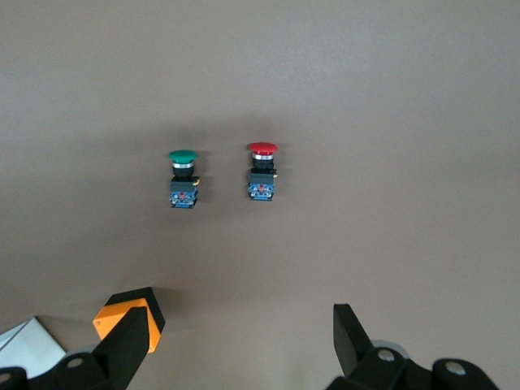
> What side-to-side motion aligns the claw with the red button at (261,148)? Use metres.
Right: 0.013 metres.
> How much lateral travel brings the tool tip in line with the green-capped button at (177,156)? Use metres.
Left: 0.102 metres.
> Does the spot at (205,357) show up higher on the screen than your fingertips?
No.
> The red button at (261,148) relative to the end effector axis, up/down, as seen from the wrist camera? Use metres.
Up: 0.094 metres.
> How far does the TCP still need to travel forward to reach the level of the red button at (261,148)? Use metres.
0.278 metres.
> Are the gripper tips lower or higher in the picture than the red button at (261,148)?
Lower.
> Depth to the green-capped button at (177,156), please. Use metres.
0.431 metres.
